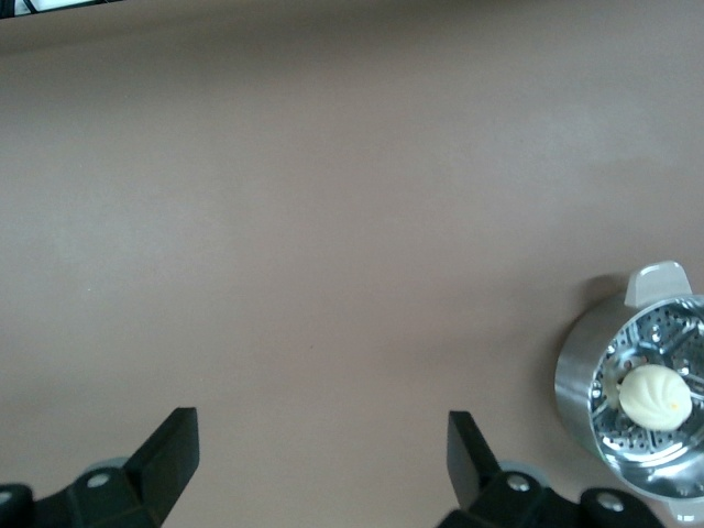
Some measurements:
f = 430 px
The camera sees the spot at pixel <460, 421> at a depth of 14 cm.
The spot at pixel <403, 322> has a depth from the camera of 54 cm.
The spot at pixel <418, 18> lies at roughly 52 cm from the camera.
